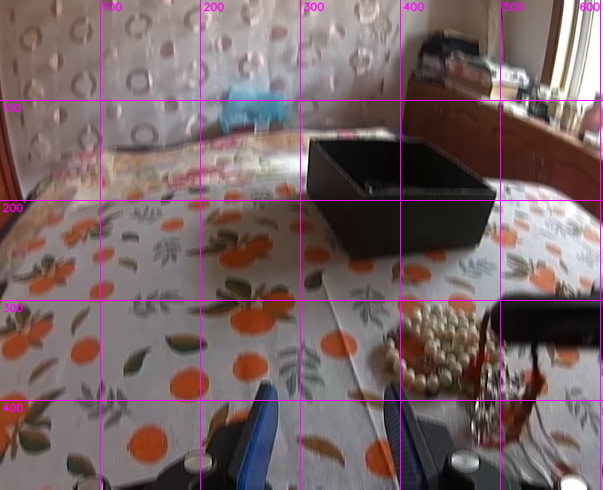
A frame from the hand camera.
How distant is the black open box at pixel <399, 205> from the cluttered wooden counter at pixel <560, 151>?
141.7 cm.
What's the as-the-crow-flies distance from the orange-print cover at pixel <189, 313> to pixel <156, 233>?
11.1 cm.
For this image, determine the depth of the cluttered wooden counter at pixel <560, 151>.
120.7 cm.
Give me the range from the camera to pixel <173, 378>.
18.2 cm.
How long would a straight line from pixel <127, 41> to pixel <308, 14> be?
99.7 cm.
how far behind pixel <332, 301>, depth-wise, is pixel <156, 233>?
6.6 cm.
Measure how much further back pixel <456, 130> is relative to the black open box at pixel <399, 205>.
157.4 cm.
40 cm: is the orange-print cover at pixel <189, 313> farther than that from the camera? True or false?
False.
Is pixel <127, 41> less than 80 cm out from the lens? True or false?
False.
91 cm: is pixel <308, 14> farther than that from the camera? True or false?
True.
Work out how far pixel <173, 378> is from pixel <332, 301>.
11.2 cm.
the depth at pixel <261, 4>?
172.3 cm.
